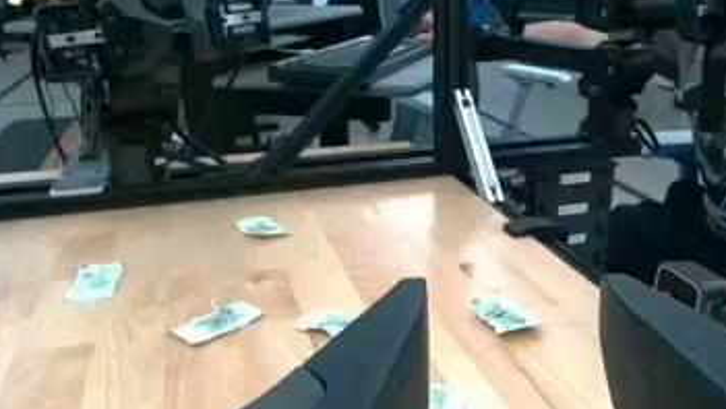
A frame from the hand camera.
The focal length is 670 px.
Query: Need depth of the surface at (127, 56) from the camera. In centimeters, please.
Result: It's about 56.9 centimeters away.
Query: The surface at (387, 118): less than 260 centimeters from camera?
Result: Yes.
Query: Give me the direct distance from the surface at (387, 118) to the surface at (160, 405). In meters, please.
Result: Looks like 0.760 meters.
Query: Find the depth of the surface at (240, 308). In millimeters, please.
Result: That's 524 millimeters.
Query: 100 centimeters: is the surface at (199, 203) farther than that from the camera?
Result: No.
